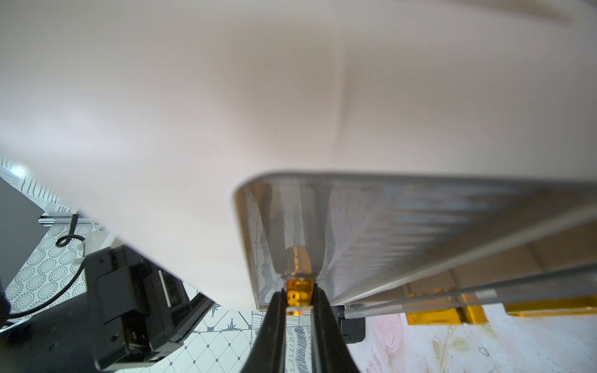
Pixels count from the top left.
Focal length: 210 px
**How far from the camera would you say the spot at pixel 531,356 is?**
Around 6.9 in.

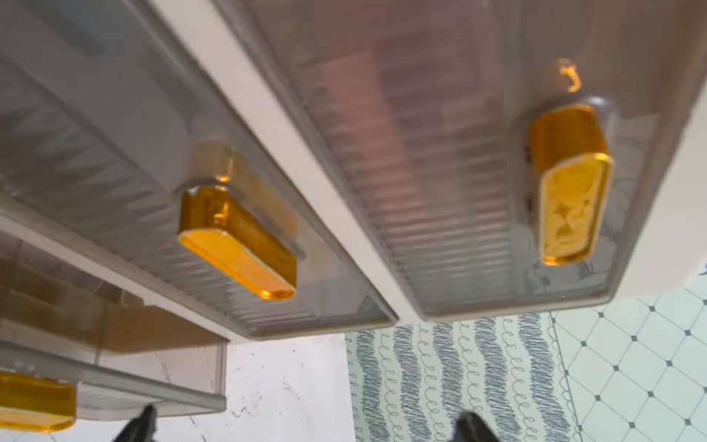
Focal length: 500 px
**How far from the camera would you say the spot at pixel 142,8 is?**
Around 2.3 in.

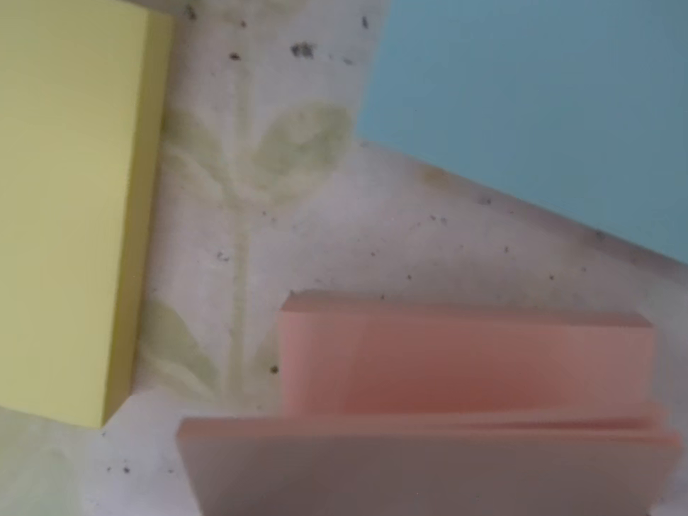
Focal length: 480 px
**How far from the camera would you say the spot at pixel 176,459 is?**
Around 4.7 in.

